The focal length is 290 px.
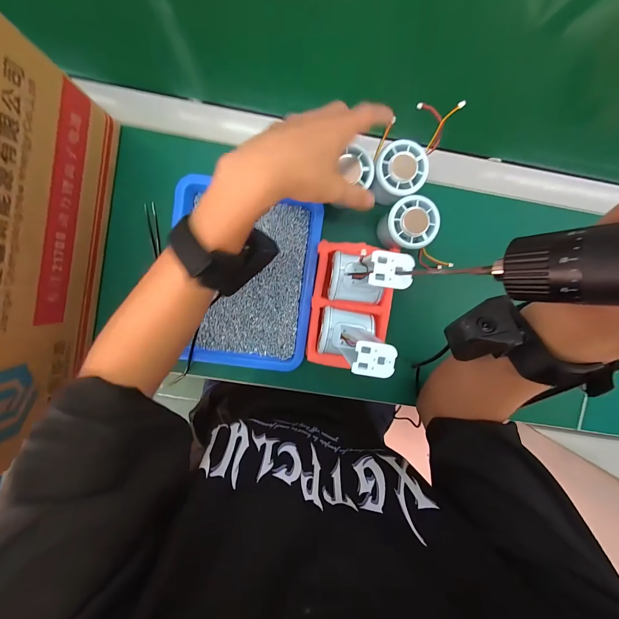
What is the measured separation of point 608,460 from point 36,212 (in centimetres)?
73.4

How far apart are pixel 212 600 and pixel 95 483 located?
10.0 centimetres

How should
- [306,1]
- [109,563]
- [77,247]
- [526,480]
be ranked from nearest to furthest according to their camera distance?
[109,563]
[526,480]
[77,247]
[306,1]

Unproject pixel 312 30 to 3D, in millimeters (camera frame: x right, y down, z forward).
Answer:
(7, -723, 750)

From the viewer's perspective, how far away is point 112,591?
0.489 feet

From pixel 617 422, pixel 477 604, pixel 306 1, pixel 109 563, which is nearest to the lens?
pixel 109 563

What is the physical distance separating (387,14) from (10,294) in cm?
93.1

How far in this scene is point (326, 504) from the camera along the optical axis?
27.6 centimetres

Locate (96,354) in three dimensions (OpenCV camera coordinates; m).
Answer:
(-0.176, 0.037, 0.239)

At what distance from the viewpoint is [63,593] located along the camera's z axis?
139 mm

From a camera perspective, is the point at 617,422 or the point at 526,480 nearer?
the point at 526,480

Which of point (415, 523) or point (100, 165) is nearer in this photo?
point (415, 523)

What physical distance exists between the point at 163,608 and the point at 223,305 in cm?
26.4

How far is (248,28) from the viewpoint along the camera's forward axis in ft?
2.45

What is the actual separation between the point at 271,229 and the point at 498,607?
37.5 centimetres

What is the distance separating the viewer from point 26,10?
3.087 feet

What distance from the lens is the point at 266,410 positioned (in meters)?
0.46

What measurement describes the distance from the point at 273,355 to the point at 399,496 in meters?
0.20

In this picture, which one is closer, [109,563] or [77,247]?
[109,563]

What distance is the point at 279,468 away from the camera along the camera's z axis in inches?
11.25

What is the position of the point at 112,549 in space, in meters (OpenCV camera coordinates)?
(-0.110, 0.134, 0.161)

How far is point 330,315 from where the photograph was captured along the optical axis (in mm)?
319

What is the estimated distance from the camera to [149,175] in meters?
0.38
